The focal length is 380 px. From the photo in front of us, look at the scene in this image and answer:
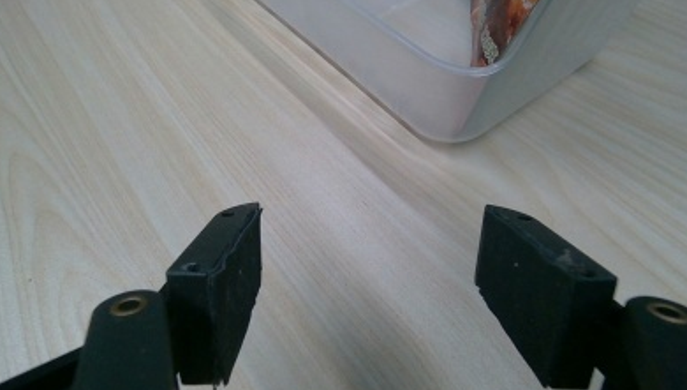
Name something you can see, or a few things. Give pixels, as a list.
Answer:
- clear plastic tray [488,87]

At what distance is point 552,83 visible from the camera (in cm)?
19.8

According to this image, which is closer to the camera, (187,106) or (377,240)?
(377,240)

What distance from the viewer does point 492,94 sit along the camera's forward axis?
153 mm

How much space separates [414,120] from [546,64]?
0.200 ft

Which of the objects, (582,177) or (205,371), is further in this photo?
(582,177)

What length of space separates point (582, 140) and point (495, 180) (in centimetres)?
5.2

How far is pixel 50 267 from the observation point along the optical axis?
151 mm

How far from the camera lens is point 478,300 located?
0.466 ft

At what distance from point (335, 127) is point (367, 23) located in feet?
0.167

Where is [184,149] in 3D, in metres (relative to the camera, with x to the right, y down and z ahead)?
(-0.078, -0.022, 0.184)

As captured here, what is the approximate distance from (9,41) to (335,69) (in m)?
0.208

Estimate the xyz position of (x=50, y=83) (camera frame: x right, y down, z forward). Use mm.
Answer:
(-167, -63, 213)

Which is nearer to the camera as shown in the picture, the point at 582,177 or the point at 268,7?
the point at 582,177

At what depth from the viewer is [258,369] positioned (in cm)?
12.9

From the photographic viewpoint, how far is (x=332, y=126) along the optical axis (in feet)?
0.629

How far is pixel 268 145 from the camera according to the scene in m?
0.185

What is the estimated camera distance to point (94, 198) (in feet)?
0.555
